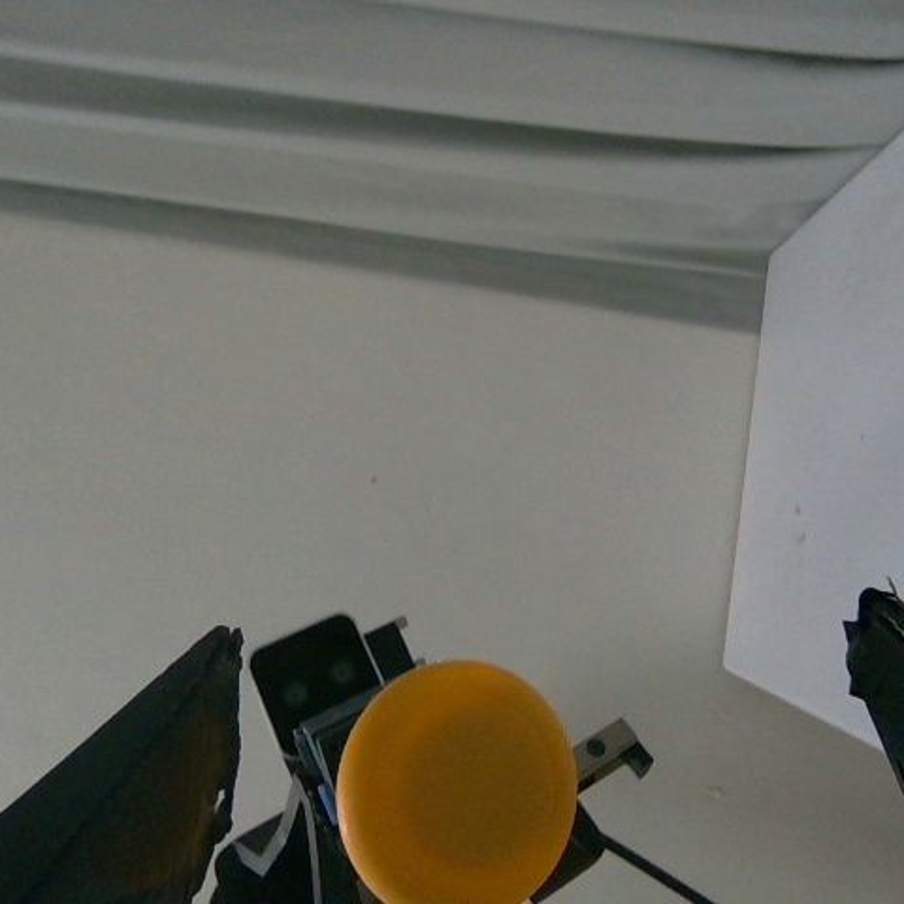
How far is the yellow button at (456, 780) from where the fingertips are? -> 2.5 centimeters
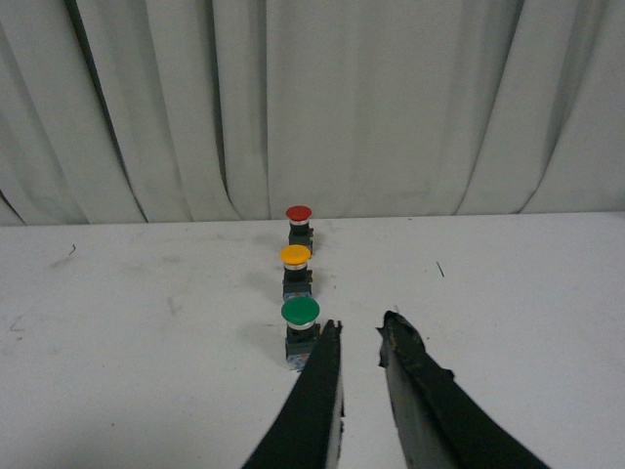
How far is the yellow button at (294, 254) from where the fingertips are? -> 37.5 centimeters
